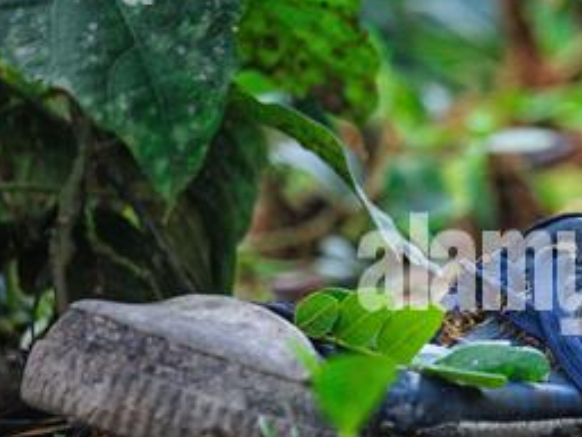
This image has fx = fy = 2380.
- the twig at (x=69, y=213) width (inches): 0.3
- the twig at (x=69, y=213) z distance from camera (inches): 31.4
